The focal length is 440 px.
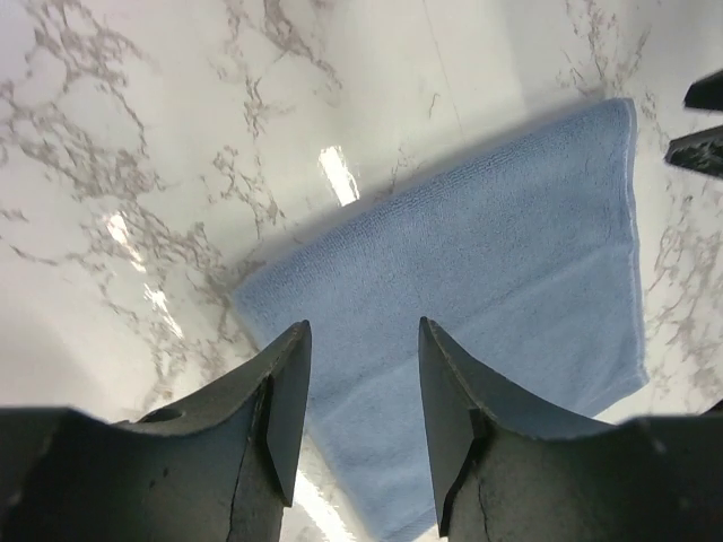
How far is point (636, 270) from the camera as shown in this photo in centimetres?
31.5

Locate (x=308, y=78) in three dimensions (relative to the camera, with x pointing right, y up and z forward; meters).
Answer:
(-0.027, 0.090, 0.205)

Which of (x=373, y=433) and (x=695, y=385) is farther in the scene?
(x=695, y=385)

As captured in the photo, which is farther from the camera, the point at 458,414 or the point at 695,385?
the point at 695,385

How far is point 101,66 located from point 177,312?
0.110 m

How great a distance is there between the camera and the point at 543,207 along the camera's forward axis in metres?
0.275

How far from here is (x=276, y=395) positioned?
9.1cm

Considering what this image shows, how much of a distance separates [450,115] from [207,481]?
0.724 ft

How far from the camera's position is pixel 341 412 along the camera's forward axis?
10.49 inches

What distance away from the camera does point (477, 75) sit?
0.769ft

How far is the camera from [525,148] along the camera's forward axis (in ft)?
0.836

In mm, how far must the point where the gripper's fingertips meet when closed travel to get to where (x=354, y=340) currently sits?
107

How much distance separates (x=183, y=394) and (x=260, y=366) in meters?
0.152

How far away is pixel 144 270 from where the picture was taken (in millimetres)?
203

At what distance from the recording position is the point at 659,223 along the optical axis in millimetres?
320

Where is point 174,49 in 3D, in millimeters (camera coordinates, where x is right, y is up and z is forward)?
(-80, 93, 182)

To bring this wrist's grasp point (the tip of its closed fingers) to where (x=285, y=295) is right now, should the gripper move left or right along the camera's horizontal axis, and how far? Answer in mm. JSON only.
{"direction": "left", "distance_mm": 41}

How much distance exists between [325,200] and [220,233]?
0.054 meters

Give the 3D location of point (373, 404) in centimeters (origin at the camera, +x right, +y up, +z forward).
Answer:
(0.3, -8.2, 27.3)

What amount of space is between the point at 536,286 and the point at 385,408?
125 mm

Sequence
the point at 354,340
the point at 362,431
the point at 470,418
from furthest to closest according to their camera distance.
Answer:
the point at 362,431 > the point at 354,340 > the point at 470,418

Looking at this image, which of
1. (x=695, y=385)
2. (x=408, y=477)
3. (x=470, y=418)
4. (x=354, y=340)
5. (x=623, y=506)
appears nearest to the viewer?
(x=623, y=506)

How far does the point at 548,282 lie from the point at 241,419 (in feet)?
0.862

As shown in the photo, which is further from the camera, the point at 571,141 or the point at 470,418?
the point at 571,141

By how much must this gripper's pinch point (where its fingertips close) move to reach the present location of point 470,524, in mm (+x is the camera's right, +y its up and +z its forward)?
(20, -26, -72)

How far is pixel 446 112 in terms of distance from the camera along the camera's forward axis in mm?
234

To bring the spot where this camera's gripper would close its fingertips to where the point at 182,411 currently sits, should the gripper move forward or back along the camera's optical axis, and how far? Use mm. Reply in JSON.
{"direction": "back", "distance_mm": 76}
